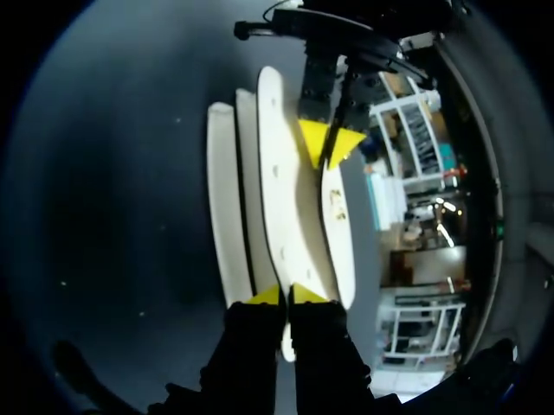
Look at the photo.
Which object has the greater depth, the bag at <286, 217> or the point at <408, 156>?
point at <408, 156>
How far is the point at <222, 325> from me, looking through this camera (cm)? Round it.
11
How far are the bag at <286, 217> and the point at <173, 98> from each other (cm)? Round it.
13
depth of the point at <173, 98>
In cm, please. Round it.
10
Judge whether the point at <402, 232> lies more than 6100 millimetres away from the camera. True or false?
false
